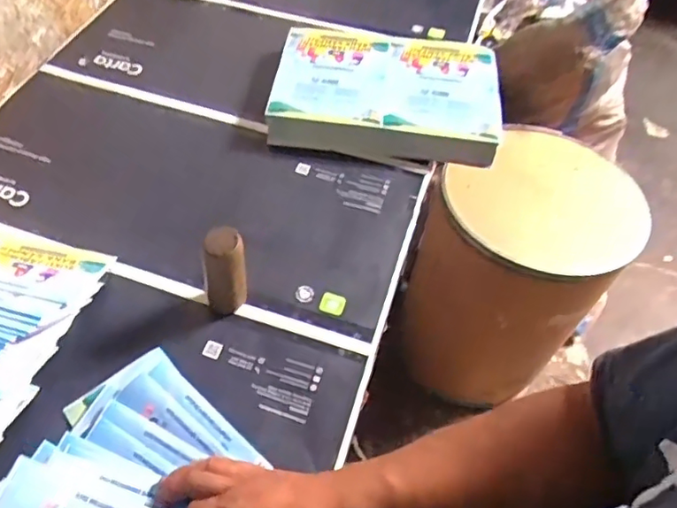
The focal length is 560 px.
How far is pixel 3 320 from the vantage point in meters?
0.506

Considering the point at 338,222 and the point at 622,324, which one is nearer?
the point at 338,222

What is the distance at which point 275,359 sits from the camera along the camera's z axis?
1.880 ft

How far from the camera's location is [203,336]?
587mm

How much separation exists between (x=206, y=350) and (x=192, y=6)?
2.381 ft

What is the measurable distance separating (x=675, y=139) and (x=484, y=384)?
1345 millimetres

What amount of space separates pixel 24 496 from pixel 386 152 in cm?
56.2

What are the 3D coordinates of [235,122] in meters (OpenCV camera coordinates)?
(-0.145, -0.186, 0.791)

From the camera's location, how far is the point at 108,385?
530 millimetres

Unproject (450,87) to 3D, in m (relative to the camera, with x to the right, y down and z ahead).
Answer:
(0.155, -0.233, 0.798)

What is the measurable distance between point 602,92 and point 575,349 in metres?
0.638

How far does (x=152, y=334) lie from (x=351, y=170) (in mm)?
329

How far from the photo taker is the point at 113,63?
0.861m

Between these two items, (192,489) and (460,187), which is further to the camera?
(460,187)

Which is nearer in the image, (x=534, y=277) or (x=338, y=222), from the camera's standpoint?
(x=338, y=222)

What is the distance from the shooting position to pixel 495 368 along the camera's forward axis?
1.256 meters

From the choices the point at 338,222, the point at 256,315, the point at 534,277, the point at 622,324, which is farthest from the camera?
the point at 622,324

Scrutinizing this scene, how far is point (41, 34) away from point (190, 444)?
2.298 feet

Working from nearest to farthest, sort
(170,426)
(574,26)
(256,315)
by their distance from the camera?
(170,426)
(256,315)
(574,26)

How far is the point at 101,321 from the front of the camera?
0.595 m

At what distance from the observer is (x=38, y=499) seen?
376 mm

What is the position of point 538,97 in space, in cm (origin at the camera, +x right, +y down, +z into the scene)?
(39.1, -30.6, 113.4)

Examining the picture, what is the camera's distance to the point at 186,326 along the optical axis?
0.597m
